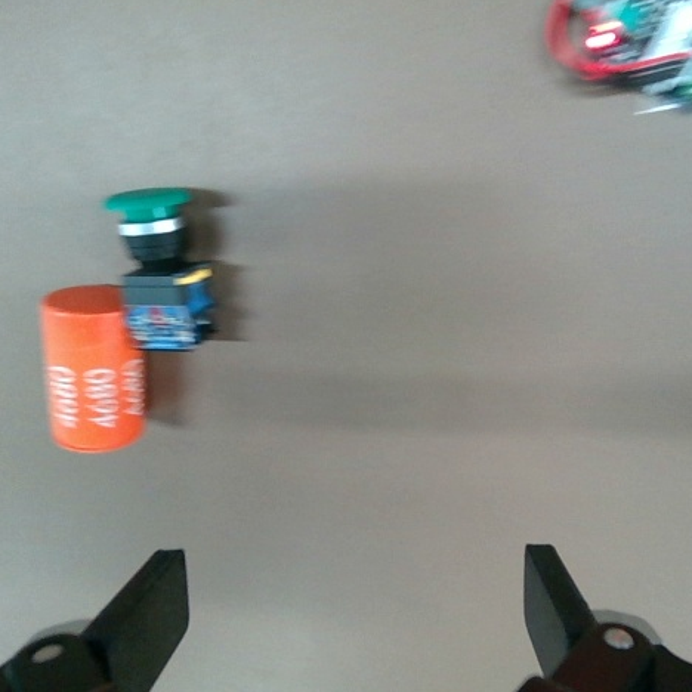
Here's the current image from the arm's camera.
With the picture turned half a revolution, where would the gripper lie relative to the orange cylinder at pixel x=92, y=367, left or right?
Answer: Left
Does hugging the left side of the frame give less or more clearance from the small circuit board at pixel x=649, y=40 than hugging the right side?
Answer: More
Suppose the small circuit board at pixel x=649, y=40 gets nudged to the left in the picture; would it end up more centred?
Answer: Yes
